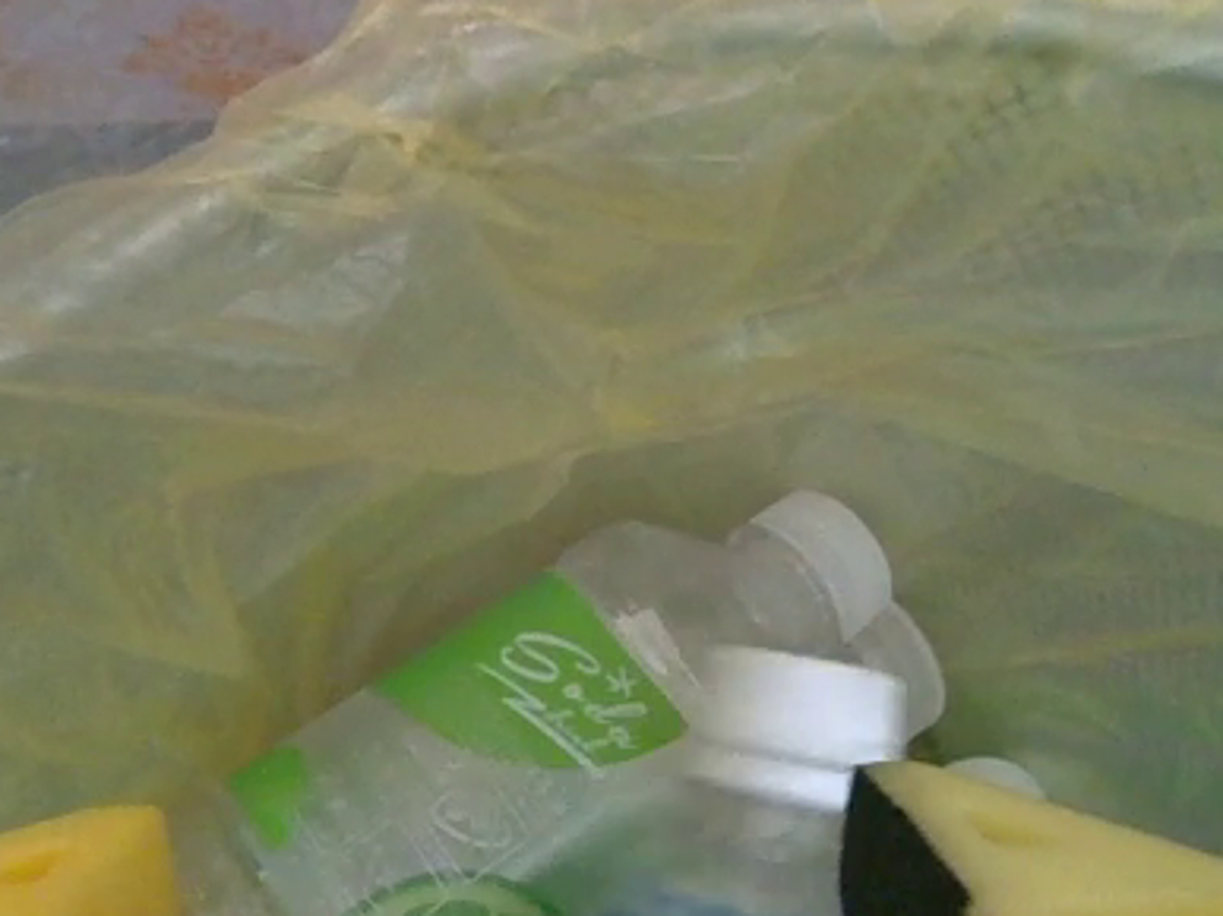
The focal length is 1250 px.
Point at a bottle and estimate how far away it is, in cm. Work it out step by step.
Position in the image: (421, 844)
Endpoints: (430, 647), (598, 899)
Size in pixels = √((598 − 430)² + (899 − 647)²) = 303 px
Real size ≈ 5.1 cm
Distance from the camera = focal length × real size ÷ size in pixels = 1250 × 5.1 ÷ 303 = 21.0 cm
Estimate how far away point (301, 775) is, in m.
0.207
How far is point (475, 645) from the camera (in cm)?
22.5
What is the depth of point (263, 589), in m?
0.187
